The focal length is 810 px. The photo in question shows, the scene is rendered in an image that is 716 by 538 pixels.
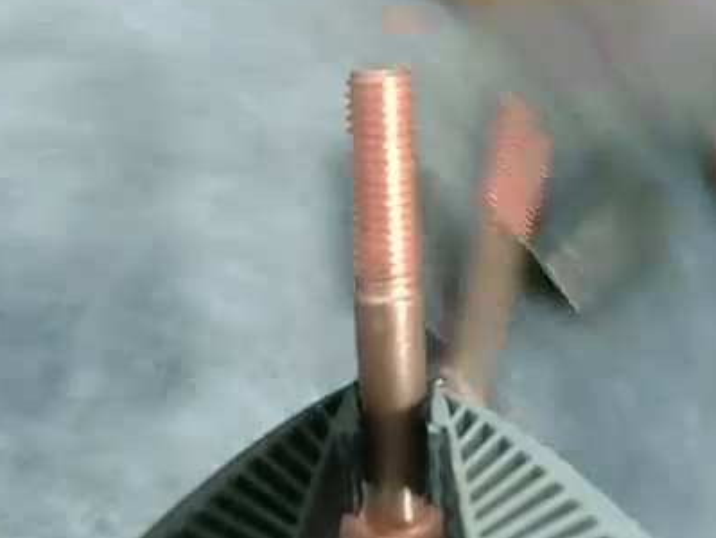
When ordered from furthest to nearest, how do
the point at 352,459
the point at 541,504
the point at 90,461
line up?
the point at 90,461 > the point at 352,459 > the point at 541,504

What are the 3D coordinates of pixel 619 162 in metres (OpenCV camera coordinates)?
(0.066, -0.027, 0.201)

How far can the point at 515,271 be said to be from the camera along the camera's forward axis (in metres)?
0.20

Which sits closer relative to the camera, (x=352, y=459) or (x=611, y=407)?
(x=352, y=459)

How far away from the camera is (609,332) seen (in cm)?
19.7

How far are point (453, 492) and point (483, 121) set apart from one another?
0.12 metres

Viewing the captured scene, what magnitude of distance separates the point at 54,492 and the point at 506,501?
12.6 cm

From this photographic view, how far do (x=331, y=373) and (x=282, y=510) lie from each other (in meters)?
0.09

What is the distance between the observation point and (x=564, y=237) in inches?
7.84

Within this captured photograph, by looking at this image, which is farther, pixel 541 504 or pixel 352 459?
pixel 352 459

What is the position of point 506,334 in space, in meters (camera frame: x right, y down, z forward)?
(0.036, 0.016, 0.196)

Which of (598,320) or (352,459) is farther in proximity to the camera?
(598,320)

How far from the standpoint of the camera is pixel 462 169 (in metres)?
0.20

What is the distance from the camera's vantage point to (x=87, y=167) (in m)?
0.20

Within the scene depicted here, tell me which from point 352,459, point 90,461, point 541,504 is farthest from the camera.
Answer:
point 90,461

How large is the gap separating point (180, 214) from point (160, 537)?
11.0cm

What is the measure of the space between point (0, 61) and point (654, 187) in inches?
6.35

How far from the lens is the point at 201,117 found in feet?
0.65

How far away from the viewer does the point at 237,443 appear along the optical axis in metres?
0.19

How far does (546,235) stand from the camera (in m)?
0.20

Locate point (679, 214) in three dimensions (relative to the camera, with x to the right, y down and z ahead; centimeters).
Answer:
(8.1, -1.4, 20.0)

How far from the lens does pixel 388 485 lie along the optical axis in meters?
0.12

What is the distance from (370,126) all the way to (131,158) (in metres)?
0.09
